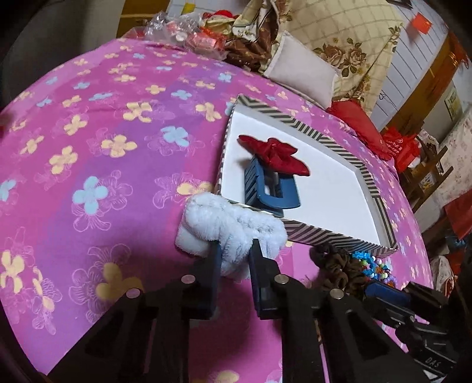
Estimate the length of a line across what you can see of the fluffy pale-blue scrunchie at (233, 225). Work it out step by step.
Real span ~ 7.4 cm
Edges: (180, 221), (277, 255)
Span in the image = sqrt((277 - 180)**2 + (255 - 221)**2) = 103 px
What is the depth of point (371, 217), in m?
0.295
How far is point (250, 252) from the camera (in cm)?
10.9
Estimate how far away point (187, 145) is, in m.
0.210
